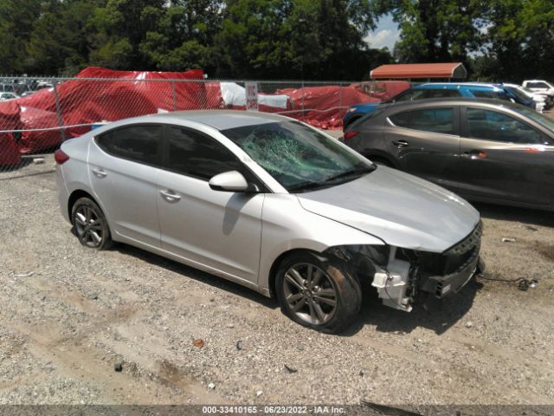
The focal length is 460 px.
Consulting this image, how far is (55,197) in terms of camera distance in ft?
24.2

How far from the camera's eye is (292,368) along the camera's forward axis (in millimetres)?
3074

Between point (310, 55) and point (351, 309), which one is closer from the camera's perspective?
point (351, 309)

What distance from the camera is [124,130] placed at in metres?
4.63

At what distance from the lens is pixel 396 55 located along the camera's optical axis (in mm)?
52312

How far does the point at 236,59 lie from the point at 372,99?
120ft

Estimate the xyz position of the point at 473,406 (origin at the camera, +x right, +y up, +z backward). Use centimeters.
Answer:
(116, -116, -273)

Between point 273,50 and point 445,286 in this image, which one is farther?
point 273,50

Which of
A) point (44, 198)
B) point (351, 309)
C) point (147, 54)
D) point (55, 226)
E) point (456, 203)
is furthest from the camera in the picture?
point (147, 54)

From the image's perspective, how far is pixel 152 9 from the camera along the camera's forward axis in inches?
2598

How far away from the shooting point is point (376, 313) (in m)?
3.74

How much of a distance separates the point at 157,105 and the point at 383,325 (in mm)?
9865

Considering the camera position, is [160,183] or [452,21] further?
[452,21]

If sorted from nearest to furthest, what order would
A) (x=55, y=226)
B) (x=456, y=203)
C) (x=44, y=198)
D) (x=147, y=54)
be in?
(x=456, y=203) → (x=55, y=226) → (x=44, y=198) → (x=147, y=54)

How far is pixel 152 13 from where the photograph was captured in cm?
6581

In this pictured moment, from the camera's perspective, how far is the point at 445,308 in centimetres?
385

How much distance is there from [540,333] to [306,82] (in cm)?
1387

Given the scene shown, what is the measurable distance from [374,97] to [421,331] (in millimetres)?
15749

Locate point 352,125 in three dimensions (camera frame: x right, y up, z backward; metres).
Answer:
(1.19, 1.30, -7.29)

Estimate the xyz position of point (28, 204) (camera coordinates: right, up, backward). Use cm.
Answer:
(-369, 4, -689)

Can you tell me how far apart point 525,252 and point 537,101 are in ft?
70.3

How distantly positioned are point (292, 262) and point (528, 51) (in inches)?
2079

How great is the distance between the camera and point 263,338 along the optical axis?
3422 millimetres
